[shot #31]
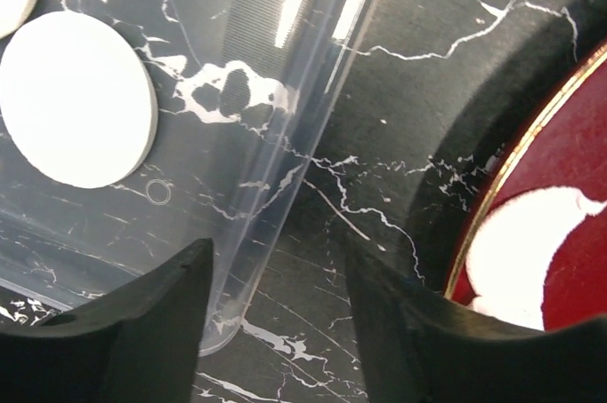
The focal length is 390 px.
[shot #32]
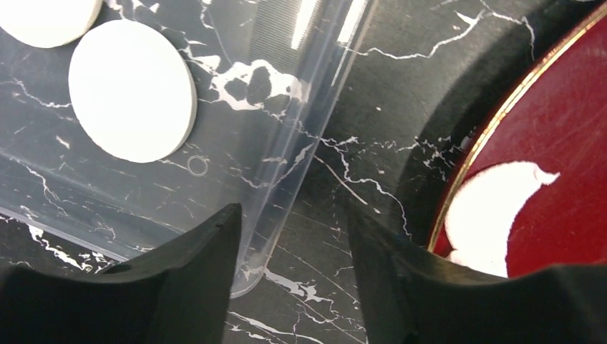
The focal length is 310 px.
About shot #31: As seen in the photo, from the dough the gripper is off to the right.
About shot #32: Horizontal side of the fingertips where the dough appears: left
